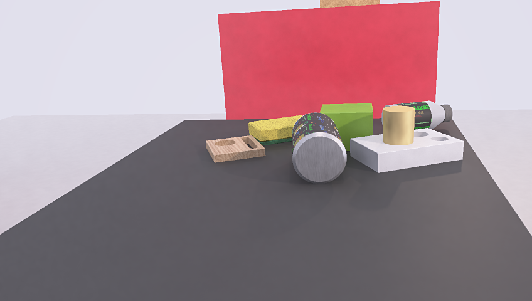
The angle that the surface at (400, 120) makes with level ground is 90°.
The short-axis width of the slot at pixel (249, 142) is 1.3 centimeters.
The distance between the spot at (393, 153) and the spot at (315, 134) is 11.6 centimeters.
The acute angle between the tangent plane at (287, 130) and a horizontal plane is 89°.
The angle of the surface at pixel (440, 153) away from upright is 0°.
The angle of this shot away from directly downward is 74°.
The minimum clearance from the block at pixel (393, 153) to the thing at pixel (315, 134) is 1.8 centimeters.
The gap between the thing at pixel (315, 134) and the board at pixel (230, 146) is 4.6 centimeters.
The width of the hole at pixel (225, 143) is 3.3 centimeters.
